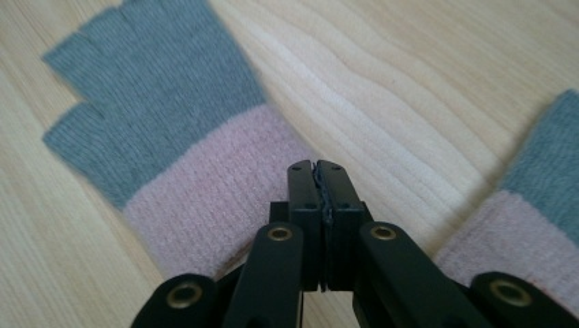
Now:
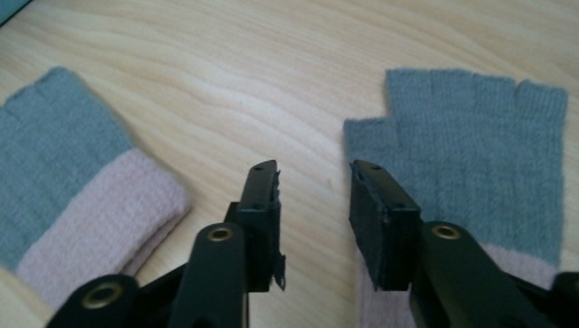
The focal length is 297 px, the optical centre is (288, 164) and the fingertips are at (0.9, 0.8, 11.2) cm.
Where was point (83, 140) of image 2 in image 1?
[208, 75]
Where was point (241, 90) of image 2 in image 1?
[396, 66]
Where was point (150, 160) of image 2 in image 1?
[286, 124]
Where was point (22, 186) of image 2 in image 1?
[133, 111]
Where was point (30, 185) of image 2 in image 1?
[143, 112]
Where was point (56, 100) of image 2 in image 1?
[178, 17]
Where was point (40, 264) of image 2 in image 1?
[152, 212]
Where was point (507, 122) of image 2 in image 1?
out of view
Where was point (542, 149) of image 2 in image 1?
out of view
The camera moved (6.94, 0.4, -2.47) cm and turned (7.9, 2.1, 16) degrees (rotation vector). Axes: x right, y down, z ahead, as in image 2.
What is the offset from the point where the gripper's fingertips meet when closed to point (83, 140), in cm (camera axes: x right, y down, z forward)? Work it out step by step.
In image 1: (208, 75)
Lens distortion: small
With the camera's turn undone = (208, 75) rotated by (-7.9, -2.1, -16) degrees = (183, 143)
Disparity in x = 183 − 83 = 100 px
Pixels from centre = 183 − 288 = -105 px
Depth = (focal length × move right − pixels from centre × move ahead) ÷ disparity = (297 × 6.94 − (-105) × (-2.47)) ÷ 100 = (2061.18 − 259.35) ÷ 100 = 1801.83 ÷ 100 = 18.0 cm
Right of the camera = (x − centre x) × depth ÷ focal length = (83 − 288) × 18.0 ÷ 297 = -12.4 cm
Down from the camera = (y − centre y) × depth ÷ focal length = (140 − 164) × 18.0 ÷ 297 = -1.5 cm
Offset = (right, down, depth) − fingertips = (-12.4, -1.5, 18.0) − (0.9, 0.8, 11.2) = (-13.3, -2.3, 6.8) cm
Would closing now pinch that exact spot? no
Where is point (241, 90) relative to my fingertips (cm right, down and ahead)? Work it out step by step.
In image 1: (396, 66)
Lens distortion: small
With the camera's turn undone = (396, 66) rotated by (-7.9, -2.1, -16) degrees = (356, 87)
Disparity in x = 356 − 241 = 115 px
Pixels from centre = 356 − 288 = 68 px
Depth = (focal length × move right − pixels from centre × move ahead) ÷ disparity = (297 × 6.94 − 68 × (-2.47)) ÷ 115 = (2061.18 − (-167.96)) ÷ 115 = 2229.14 ÷ 115 = 19.4 cm
Right of the camera = (x − centre x) × depth ÷ focal length = (241 − 288) × 19.4 ÷ 297 = -3.1 cm
Down from the camera = (y − centre y) × depth ÷ focal length = (90 − 164) × 19.4 ÷ 297 = -4.8 cm
Offset = (right, down, depth) − fingertips = (-3.1, -4.8, 19.4) − (0.9, 0.8, 11.2) = (-4.0, -5.6, 8.2) cm
Would closing now pinch that exact spot? no
